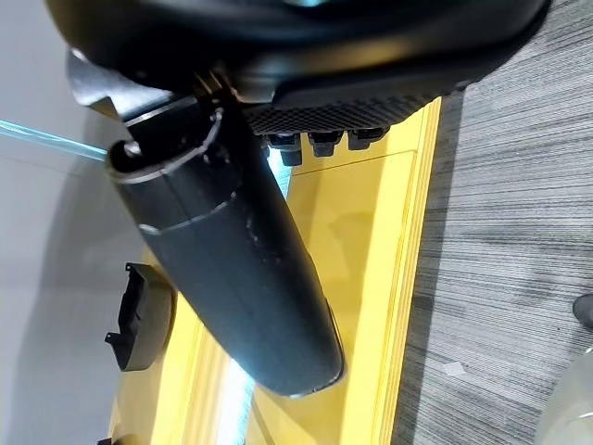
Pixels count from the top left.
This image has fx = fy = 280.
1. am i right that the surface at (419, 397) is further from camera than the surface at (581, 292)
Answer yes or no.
Yes
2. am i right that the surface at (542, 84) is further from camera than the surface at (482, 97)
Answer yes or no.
No
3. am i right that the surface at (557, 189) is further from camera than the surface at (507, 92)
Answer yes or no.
No
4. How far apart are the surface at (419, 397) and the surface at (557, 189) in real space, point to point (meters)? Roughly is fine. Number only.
0.53
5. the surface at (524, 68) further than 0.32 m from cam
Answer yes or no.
Yes
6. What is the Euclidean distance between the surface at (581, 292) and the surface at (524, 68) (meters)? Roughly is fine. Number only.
0.48
